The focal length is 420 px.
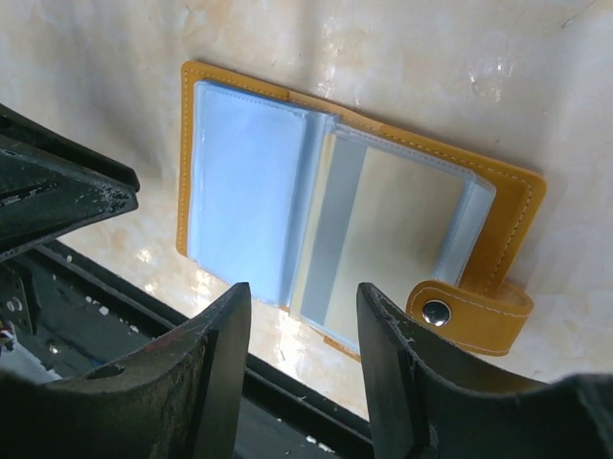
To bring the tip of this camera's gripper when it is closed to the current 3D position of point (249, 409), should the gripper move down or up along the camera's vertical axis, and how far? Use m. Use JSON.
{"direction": "down", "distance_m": 0.091}

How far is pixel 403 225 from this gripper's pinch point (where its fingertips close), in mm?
44

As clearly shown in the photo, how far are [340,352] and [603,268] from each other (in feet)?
0.384

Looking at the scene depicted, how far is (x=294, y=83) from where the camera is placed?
0.169 metres

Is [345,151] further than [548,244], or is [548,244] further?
[345,151]

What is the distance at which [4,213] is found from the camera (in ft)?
0.618

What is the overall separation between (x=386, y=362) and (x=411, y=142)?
3.36 inches

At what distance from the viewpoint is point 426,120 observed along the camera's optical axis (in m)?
0.146

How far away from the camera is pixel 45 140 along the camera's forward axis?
197 millimetres

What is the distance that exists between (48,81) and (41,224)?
11.4 cm

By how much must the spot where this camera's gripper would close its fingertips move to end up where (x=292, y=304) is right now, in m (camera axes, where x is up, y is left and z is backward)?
(-0.013, 0.005, -0.044)

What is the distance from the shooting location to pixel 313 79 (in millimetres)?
164

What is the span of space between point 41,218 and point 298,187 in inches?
4.89

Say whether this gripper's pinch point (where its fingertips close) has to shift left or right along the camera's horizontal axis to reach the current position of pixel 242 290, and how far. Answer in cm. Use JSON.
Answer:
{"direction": "left", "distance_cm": 1.9}

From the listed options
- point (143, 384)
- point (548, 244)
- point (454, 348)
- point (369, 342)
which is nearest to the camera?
point (143, 384)

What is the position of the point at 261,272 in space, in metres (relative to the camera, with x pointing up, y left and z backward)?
(-0.020, 0.022, -0.198)

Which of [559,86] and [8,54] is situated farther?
[8,54]

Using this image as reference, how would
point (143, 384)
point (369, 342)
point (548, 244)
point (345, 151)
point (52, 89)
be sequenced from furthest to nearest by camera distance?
point (52, 89) → point (345, 151) → point (548, 244) → point (369, 342) → point (143, 384)

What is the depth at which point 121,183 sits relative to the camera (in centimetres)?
20.3

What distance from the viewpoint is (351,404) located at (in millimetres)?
210

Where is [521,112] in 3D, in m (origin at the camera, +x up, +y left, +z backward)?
(0.037, -0.068, -0.129)

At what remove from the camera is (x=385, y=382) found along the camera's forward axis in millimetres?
93

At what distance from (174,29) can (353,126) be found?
0.102m

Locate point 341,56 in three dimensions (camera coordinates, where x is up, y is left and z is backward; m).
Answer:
(0.065, -0.013, -0.155)

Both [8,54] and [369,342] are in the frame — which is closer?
[369,342]

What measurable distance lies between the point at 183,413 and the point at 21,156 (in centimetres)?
16.2

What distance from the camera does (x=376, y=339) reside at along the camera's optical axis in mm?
104
